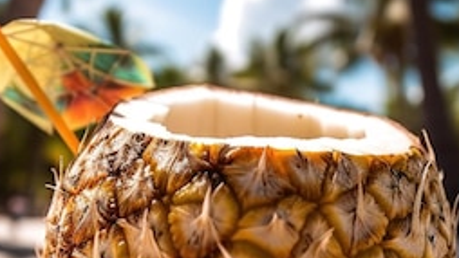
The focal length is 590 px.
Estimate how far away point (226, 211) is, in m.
0.153
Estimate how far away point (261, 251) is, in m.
0.150
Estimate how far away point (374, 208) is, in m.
0.159
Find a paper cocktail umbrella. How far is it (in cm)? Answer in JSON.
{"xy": [56, 73], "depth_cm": 21.4}
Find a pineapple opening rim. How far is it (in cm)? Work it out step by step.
Pixel: (259, 121)
Edges: (118, 107), (418, 143)
Span in pixels = sqrt((418 - 118)^2 + (143 - 107)^2) = 302 px
Physical span: about 11.1 cm
Depth = focal length * physical span / span in pixels = 590 * 11.1 / 302 = 21.7 cm
